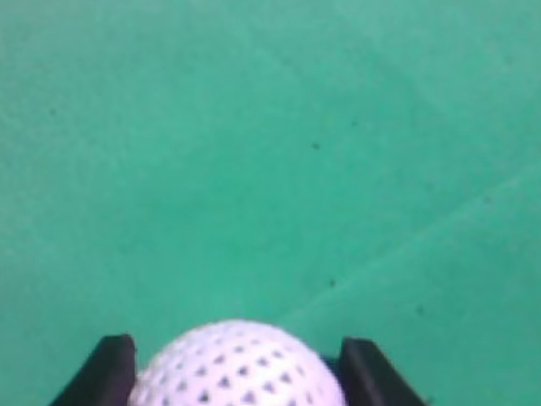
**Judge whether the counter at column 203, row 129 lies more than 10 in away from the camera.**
No.

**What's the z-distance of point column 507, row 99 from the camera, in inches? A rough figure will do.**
5

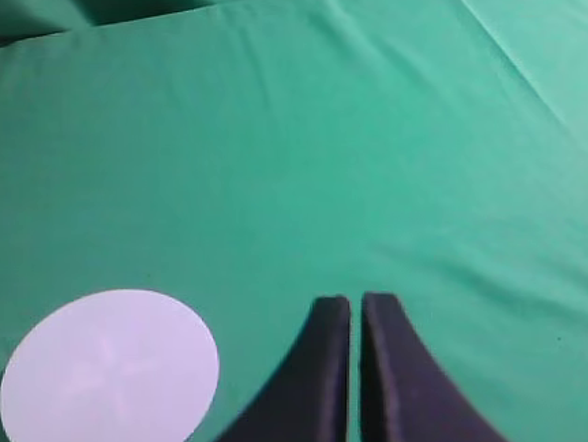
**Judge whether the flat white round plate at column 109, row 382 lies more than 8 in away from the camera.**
Yes.

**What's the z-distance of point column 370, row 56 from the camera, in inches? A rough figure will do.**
24

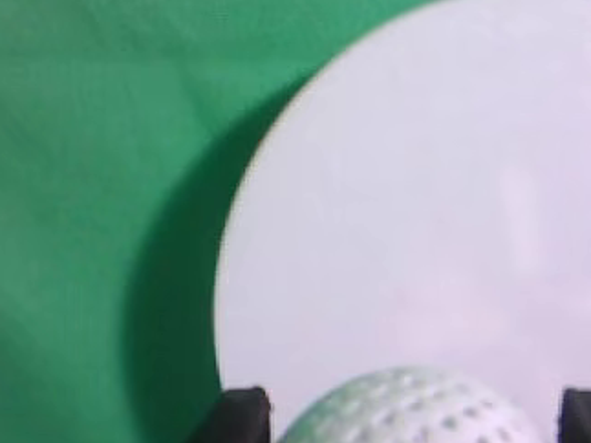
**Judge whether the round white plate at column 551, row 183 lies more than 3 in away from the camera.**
Yes.

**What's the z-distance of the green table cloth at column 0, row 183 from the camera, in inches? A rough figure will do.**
8

